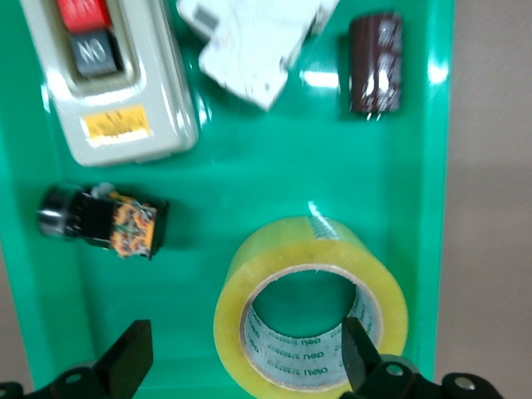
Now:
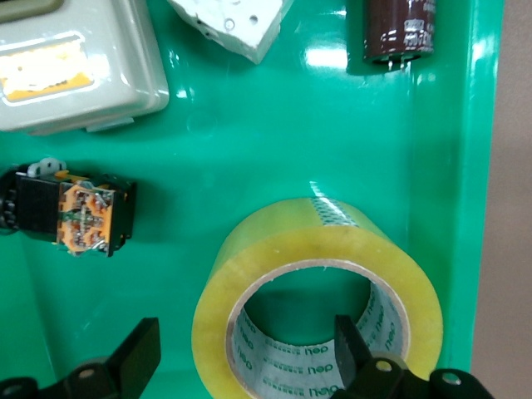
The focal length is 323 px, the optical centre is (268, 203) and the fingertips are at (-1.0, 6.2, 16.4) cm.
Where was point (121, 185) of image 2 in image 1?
[159, 204]
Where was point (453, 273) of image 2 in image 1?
[418, 277]
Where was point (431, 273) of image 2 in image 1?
[400, 275]
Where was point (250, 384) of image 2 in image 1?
[257, 362]
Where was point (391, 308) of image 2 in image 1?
[368, 305]
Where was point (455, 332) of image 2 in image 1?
[421, 325]
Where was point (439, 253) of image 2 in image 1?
[408, 259]
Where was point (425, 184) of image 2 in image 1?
[398, 206]
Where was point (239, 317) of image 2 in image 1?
[249, 310]
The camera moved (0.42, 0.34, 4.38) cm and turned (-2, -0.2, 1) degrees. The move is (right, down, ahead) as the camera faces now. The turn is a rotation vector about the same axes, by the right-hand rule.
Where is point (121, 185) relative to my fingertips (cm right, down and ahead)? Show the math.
Same point in image 1: (159, 204)
Lens distortion: small
With the camera's turn undone = (159, 204) rotated by (2, 0.2, -1) degrees = (160, 195)
Parallax in x = 160 - 121 = 39 px
Pixels from centre = 160 - 268 = -108 px
Depth = (focal length * move right - pixels from centre * move ahead) / parallax = (323 * 0.42 - (-108) * 4.38) / 39 = (135.66 - (-473.04)) / 39 = 608.7 / 39 = 15.6 cm
Right of the camera = (x - centre x) * depth / focal length = (121 - 268) * 15.6 / 323 = -7.1 cm
Down from the camera = (y - centre y) * depth / focal length = (185 - 203) * 15.6 / 323 = -0.9 cm
Offset = (right, down, depth) - fingertips = (-7.1, -0.9, 15.6) - (-1.0, 6.2, 16.4) = (-6.1, -7.1, -0.8) cm
Between the fingers? no
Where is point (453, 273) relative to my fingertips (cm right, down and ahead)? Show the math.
Same point in image 1: (418, 277)
Lens distortion: small
With the camera's turn undone = (418, 277) rotated by (2, 0.2, -1) degrees = (419, 263)
Parallax in x = 419 - 453 = -34 px
Pixels from centre = 419 - 268 = 151 px
Depth = (focal length * move right - pixels from centre * move ahead) / parallax = (323 * 0.42 - 151 * 4.38) / (-34) = (135.66 - 661.38) / (-34) = -525.72 / (-34) = 15.5 cm
Right of the camera = (x - centre x) * depth / focal length = (453 - 268) * 15.5 / 323 = 8.9 cm
Down from the camera = (y - centre y) * depth / focal length = (273 - 203) * 15.5 / 323 = 3.4 cm
Offset = (right, down, depth) - fingertips = (8.9, 3.4, 15.5) - (-1.0, 6.2, 16.4) = (9.9, -2.8, -0.9) cm
Between the fingers? no
